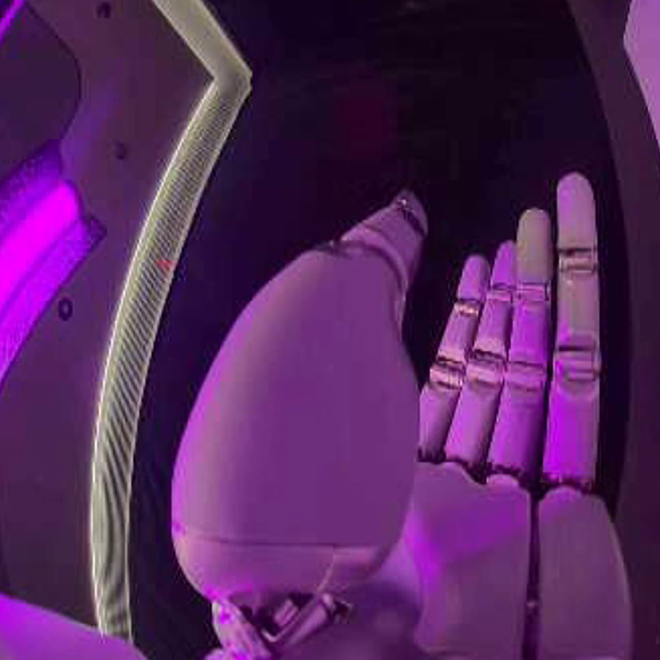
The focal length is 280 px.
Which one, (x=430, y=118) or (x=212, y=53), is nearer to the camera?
(x=430, y=118)

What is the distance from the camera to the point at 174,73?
1.039 m

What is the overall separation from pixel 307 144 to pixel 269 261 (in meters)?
0.382

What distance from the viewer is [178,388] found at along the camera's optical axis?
97.4 cm

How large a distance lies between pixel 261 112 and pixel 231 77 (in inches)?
14.17

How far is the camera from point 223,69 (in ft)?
3.916

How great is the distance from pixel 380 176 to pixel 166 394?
1.021 m

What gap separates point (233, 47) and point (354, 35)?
70.0 cm

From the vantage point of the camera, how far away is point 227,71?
1213 millimetres

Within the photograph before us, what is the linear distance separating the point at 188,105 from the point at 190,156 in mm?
232

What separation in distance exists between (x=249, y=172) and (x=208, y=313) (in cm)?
48.8

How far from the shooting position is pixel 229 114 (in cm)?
126.4

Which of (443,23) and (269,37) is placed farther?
(269,37)

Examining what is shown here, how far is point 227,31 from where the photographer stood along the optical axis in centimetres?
111.4

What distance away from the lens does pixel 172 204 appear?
1.153 meters

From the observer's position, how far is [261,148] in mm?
1063

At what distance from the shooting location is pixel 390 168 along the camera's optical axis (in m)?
0.701

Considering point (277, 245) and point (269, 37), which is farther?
point (269, 37)

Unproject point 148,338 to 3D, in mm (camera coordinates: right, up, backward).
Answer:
(-824, -43, -1111)

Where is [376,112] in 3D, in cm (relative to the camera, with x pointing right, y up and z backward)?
(13.4, 58.2, -78.6)

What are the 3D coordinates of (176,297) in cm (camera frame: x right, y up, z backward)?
(-67.5, 9.9, -111.3)
